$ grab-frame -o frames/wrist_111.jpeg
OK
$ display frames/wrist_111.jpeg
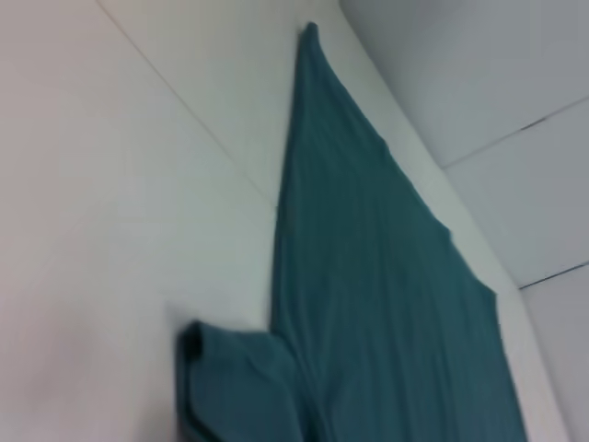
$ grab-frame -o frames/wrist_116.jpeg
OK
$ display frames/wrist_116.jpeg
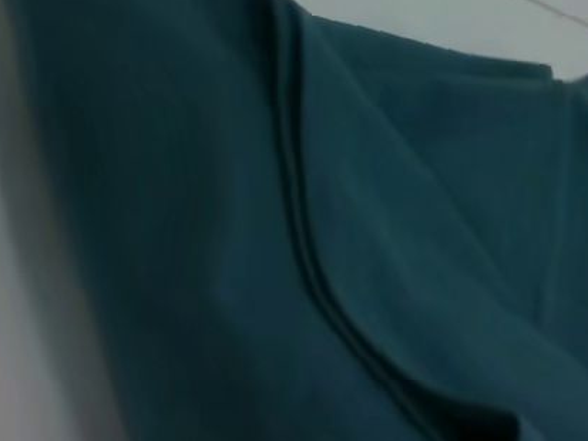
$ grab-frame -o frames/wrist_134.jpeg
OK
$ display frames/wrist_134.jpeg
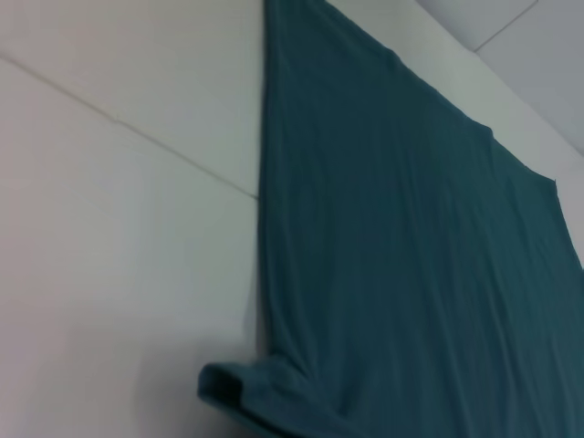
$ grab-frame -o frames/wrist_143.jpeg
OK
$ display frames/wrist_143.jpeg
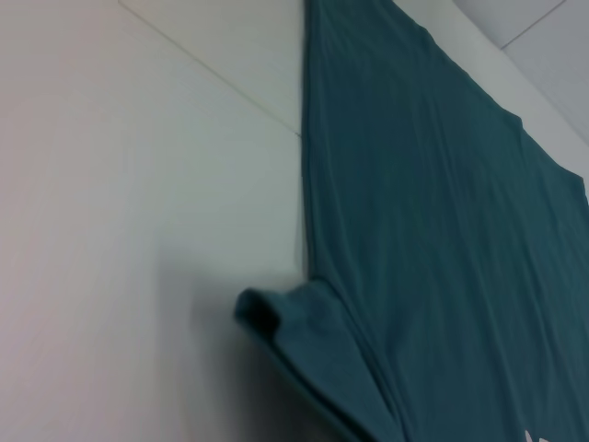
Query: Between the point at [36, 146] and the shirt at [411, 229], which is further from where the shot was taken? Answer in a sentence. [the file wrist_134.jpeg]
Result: Out of the shirt at [411, 229] and the point at [36, 146], the one further from the camera is the shirt at [411, 229].
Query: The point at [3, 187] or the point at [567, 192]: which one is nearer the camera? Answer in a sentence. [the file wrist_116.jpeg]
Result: Of the point at [3, 187] and the point at [567, 192], the lower depth value goes to the point at [3, 187].
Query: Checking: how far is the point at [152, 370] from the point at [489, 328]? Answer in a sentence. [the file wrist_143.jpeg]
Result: The distance of the point at [152, 370] from the point at [489, 328] is about 26.1 centimeters.
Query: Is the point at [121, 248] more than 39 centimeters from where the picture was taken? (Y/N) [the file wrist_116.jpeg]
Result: N
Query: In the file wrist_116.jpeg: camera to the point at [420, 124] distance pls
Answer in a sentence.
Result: From the lens, the point at [420, 124] is about 33.5 centimeters away.
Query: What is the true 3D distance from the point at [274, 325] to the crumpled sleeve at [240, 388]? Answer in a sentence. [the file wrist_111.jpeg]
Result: The real-world distance between the point at [274, 325] and the crumpled sleeve at [240, 388] is approximately 6.0 centimeters.
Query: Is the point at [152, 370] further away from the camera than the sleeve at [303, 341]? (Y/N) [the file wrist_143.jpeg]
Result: N
